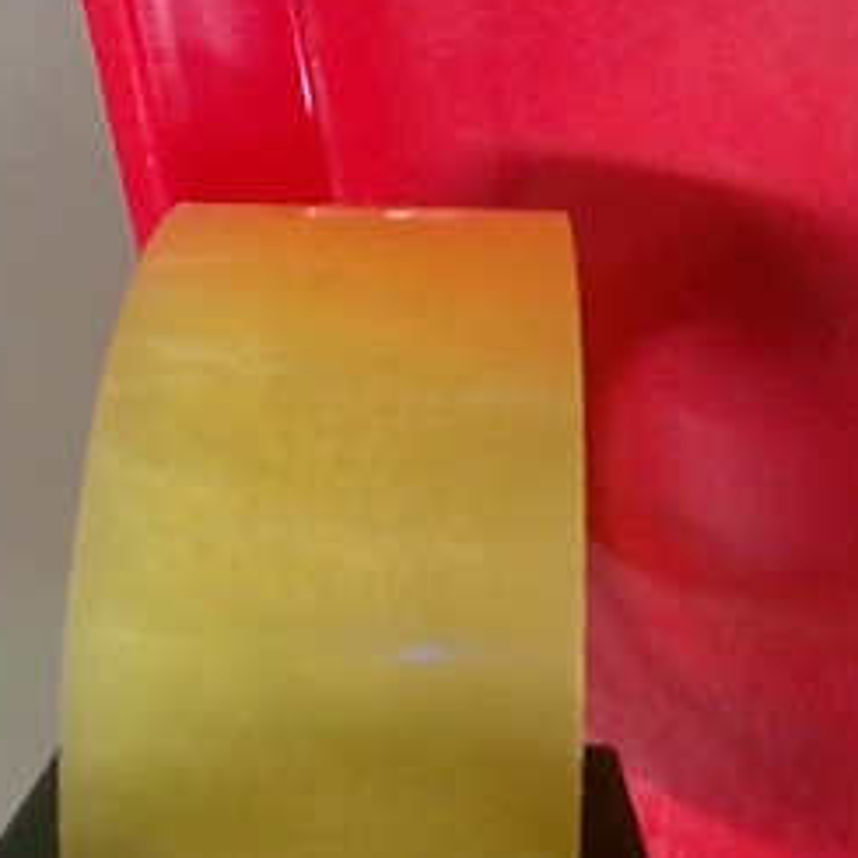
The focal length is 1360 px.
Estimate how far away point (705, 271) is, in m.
0.191
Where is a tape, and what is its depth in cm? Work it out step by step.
Pixel: (323, 600)
Edges: (64, 654), (583, 654)
Size in the image = 583 - 64 = 519 px
True size ≈ 5.0 cm
Depth = focal length * true size / size in the image = 1360 * 5.0 / 519 = 13.1 cm
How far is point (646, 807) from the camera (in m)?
0.242
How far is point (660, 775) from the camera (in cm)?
23.6
